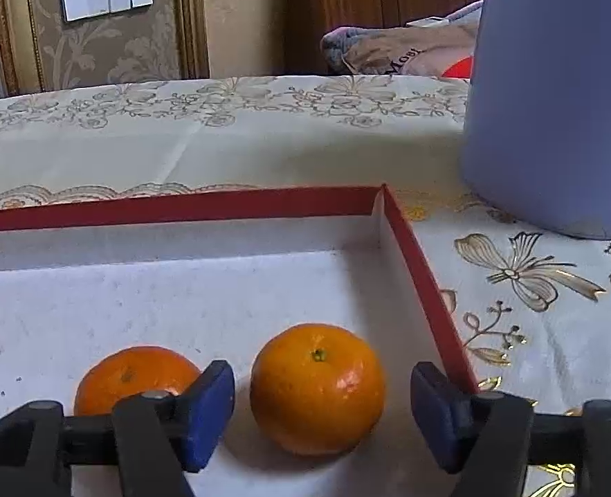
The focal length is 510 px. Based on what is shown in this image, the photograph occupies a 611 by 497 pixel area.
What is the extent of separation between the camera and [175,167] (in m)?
0.352

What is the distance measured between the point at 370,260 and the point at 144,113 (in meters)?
0.303

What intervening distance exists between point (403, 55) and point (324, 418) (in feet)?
3.017

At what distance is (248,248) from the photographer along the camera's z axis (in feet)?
0.826

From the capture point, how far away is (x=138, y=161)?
36.3cm

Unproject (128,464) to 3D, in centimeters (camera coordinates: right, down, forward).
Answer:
(-2.7, 3.3, 7.0)

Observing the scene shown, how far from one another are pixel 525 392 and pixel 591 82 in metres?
0.168

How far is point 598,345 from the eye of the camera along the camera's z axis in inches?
7.72

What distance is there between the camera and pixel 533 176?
0.273 metres

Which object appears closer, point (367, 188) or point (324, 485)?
point (324, 485)

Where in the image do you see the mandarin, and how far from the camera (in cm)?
[317, 389], 14.8 cm

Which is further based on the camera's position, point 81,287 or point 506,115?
point 506,115

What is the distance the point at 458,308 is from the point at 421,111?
26.1 cm

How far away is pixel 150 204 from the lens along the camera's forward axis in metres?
0.241

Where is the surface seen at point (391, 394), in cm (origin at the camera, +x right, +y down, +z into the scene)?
(3.1, 5.3, 18.2)

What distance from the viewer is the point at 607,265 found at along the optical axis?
24.5 centimetres

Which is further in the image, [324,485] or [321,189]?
[321,189]

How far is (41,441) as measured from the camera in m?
0.075
